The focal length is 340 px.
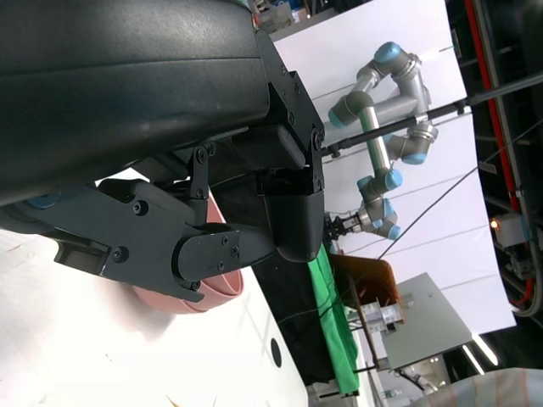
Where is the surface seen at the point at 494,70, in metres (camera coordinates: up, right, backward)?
(1.585, 2.595, -3.959)

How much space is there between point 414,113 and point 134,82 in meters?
1.920

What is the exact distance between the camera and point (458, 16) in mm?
4260

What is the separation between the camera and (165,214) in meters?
0.103

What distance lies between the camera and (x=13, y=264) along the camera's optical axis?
0.225 m

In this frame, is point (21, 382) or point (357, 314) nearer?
point (21, 382)

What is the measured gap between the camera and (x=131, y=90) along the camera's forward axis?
6.2 centimetres

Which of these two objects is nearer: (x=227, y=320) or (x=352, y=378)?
(x=227, y=320)

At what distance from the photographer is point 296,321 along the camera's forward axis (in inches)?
41.21

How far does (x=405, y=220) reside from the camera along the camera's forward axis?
7.292 ft

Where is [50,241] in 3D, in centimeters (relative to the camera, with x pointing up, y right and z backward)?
(-2.9, -17.6, -26.0)

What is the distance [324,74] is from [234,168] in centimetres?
140.2

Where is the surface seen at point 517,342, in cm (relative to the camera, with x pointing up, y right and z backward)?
(-189.9, 328.1, -452.9)

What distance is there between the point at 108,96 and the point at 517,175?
5.045m

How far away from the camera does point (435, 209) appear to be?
218.4cm

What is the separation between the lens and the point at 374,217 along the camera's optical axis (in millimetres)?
1415

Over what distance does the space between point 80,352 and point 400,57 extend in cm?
184.9

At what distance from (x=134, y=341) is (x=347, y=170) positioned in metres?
1.888

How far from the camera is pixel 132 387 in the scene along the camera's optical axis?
0.949 ft

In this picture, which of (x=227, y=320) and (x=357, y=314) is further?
(x=357, y=314)

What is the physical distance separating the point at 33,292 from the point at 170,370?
173 millimetres

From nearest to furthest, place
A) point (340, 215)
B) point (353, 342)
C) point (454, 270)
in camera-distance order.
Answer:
point (353, 342), point (340, 215), point (454, 270)

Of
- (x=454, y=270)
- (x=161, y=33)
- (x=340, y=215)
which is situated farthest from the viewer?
(x=454, y=270)
